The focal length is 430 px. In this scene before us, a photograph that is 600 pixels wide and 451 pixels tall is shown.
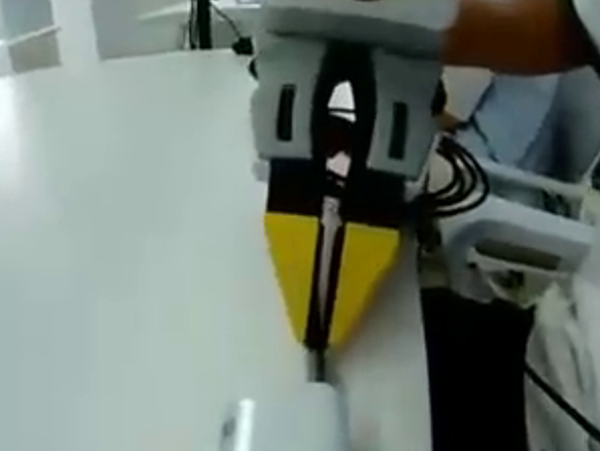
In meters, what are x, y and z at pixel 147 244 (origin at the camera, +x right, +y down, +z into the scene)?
(-0.088, 0.010, 0.236)

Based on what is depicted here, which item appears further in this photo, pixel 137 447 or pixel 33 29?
pixel 33 29

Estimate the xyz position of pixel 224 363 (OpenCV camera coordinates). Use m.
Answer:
(-0.031, 0.057, 0.167)

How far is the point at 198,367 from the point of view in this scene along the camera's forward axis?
16.4 centimetres

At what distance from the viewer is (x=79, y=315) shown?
18.7cm

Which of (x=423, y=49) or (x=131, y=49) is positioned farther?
(x=131, y=49)

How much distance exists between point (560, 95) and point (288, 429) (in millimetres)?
908

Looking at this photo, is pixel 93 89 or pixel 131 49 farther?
pixel 131 49

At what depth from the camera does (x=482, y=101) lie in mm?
768

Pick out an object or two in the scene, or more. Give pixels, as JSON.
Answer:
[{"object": "thin black Type-C cable plug", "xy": [319, 351]}]

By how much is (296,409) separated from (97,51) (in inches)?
209.97

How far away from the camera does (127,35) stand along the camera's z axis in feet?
14.553

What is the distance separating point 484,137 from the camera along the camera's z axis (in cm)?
76.9

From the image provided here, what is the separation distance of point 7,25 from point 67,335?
4.898m

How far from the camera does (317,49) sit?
17.1 centimetres

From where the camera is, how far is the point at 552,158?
0.792m

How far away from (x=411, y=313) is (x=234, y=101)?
0.350 m

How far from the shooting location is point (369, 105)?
0.175 metres
